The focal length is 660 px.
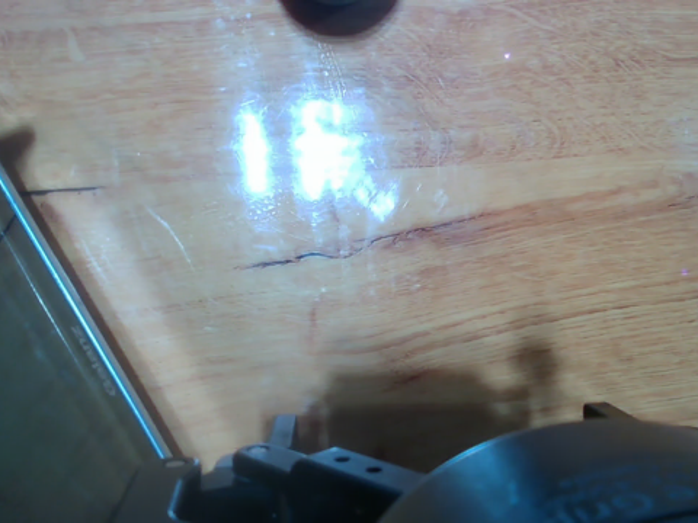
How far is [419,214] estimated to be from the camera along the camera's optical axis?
427 millimetres

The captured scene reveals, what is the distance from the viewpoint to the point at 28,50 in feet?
1.364

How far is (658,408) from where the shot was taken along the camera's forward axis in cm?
43.5

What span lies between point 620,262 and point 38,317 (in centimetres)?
37.6

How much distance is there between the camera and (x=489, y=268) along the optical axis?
0.429m

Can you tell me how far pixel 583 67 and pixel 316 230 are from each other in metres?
0.200

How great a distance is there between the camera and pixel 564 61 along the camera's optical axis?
1.404ft

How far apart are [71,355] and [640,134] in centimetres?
39.1

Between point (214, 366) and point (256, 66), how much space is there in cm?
19.6

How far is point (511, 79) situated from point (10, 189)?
32.7 cm

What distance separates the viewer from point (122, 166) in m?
0.419

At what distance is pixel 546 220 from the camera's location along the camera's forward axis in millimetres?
430

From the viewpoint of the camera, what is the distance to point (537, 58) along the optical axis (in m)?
0.427

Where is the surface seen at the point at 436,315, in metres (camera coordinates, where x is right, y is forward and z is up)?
(0.057, 0.429, -0.035)

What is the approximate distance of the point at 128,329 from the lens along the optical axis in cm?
42.1

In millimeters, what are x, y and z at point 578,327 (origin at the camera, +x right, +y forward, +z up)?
(148, 432, -43)

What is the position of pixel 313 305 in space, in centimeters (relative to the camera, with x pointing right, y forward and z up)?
(-2.3, 42.5, -2.9)

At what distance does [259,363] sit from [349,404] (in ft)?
0.211
